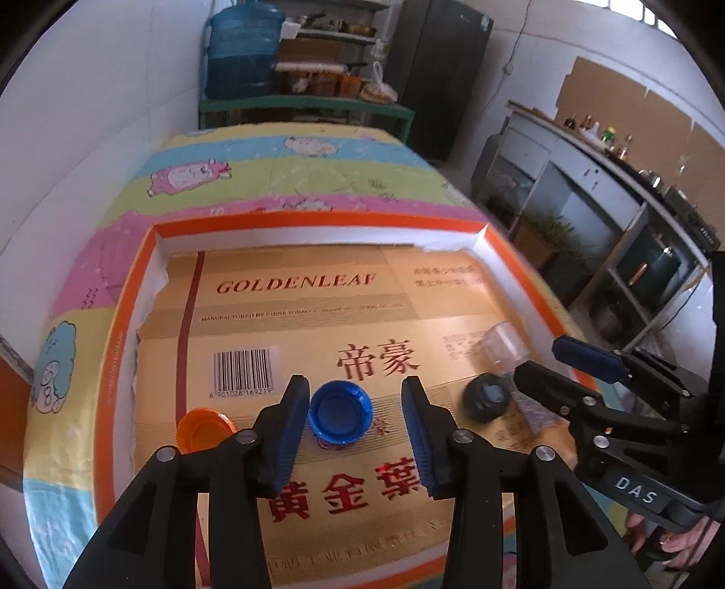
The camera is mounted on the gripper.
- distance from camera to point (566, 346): 0.147 m
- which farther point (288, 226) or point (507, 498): Point (288, 226)
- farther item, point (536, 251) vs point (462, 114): Point (462, 114)
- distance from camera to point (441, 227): 0.239 m
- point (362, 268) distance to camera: 0.212 m
